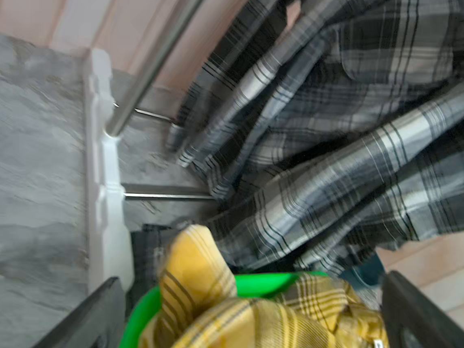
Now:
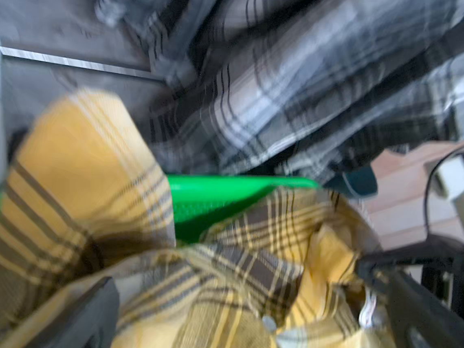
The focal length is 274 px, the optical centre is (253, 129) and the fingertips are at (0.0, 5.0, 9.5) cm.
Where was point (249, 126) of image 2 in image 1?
[278, 231]
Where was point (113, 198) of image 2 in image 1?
[210, 289]
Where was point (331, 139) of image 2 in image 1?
[330, 238]
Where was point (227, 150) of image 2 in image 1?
[264, 247]
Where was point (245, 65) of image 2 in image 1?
[274, 192]
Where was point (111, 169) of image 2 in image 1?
[207, 271]
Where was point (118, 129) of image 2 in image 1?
[208, 247]
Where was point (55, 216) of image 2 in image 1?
[186, 301]
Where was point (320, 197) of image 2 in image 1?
[336, 284]
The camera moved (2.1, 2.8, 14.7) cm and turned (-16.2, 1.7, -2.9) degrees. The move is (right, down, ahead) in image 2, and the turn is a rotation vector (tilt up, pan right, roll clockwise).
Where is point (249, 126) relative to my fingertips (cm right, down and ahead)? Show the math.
In image 1: (278, 231)
Lens distortion: small, but non-square pixels can throw off triangulation
Depth by eye: about 21.5 cm
Right of the camera = (x - centre x) * depth / focal length = (249 - 253) * 21.5 / 274 = -0.3 cm
Down from the camera = (y - centre y) * depth / focal length = (126 - 129) * 21.5 / 274 = -0.2 cm
From the fingertips = (right, down, depth) - fingertips = (-0.3, -0.2, 21.5) - (0.0, 5.0, 9.5) = (-0.3, -5.2, 12.0) cm
Between the fingers? no
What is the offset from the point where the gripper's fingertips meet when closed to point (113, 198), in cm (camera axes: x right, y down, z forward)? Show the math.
In image 1: (210, 289)
Lens distortion: small
With the camera's turn undone = (210, 289) rotated by (16.2, -1.7, 2.9) degrees = (201, 196)
Shift in x = 201 - 113 = 88 px
Pixels from centre = 201 - 253 = -52 px
Depth = (focal length * move right - pixels from centre * move ahead) / shift = (274 * 2.1 - (-52) * 14.7) / 88 = (575.4 - (-764.4)) / 88 = 1339.8 / 88 = 15.2 cm
Right of the camera: about -7.7 cm
Down from the camera: about 3.6 cm
From the fingertips = (right, down, depth) - fingertips = (-7.7, 3.6, 15.2) - (0.0, 5.0, 9.5) = (-7.7, -1.4, 5.7) cm
Between the fingers? no
